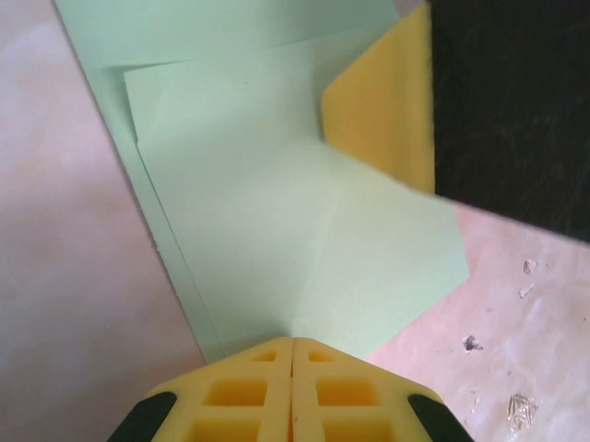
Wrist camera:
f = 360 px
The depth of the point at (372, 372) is 0.071 metres.
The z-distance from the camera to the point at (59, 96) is 0.073 metres.
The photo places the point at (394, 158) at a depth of 0.072 metres.
